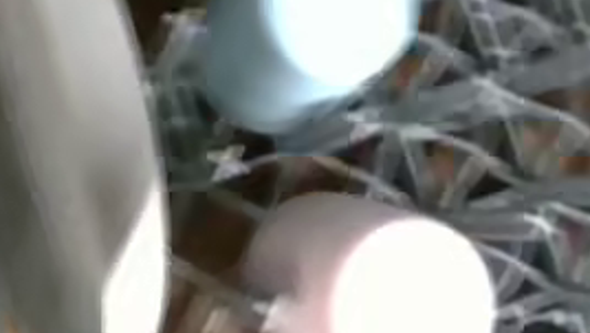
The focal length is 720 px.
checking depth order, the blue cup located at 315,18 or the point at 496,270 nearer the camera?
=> The blue cup located at 315,18.
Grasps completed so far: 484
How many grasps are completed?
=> 484 grasps have been completed so far.
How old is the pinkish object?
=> The photo can't show how old it is.
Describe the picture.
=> A blurry close-up shows a pale blue and a pale pink rounded object, both with bright white ends, over a brown surface with grey and white lines, and a large greyish shape at the left.
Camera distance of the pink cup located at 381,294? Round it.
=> Approx. 10 in.
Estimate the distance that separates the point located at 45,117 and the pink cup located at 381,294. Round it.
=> Approx. 5 in.
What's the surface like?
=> Brown with a grey and white pattern
